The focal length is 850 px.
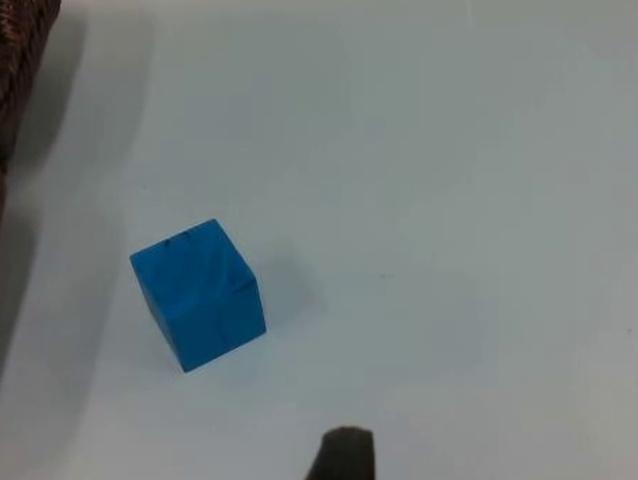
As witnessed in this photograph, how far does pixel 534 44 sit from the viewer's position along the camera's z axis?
61.6 centimetres

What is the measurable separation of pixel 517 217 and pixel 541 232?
0.058ft

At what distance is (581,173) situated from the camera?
0.531 m

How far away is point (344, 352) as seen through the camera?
0.456 m

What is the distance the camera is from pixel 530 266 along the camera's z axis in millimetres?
485

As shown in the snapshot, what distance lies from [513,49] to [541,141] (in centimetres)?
9.6

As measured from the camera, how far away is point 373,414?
17.00 inches

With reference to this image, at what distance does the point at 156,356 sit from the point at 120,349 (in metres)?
0.021

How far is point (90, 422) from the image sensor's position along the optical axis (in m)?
0.440

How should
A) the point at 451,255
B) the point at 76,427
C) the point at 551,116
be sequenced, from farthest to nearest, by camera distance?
the point at 551,116 > the point at 451,255 > the point at 76,427

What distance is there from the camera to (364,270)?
19.36 inches

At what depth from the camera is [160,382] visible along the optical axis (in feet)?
1.484

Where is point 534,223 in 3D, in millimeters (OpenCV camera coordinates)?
(129, -10, 507)

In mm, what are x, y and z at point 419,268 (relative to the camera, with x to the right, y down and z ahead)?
(58, 16, 490)

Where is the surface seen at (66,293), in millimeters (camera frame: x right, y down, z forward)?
(-142, 30, 495)

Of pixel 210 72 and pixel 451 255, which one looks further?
pixel 210 72

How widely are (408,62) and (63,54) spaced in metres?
0.250

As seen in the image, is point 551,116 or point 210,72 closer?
point 551,116

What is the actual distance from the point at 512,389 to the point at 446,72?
0.256m

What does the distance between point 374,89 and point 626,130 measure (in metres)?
0.170

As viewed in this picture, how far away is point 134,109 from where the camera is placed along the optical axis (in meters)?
0.595

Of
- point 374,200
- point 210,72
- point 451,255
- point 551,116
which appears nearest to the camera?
point 451,255
